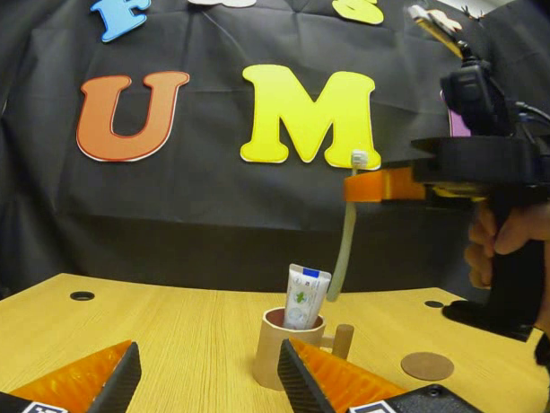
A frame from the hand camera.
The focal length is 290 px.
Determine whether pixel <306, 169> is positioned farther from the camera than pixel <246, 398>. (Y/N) Y
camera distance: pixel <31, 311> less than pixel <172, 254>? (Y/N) Y
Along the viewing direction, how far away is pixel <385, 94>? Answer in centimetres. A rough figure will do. 69 cm
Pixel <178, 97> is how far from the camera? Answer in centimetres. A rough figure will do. 61 cm
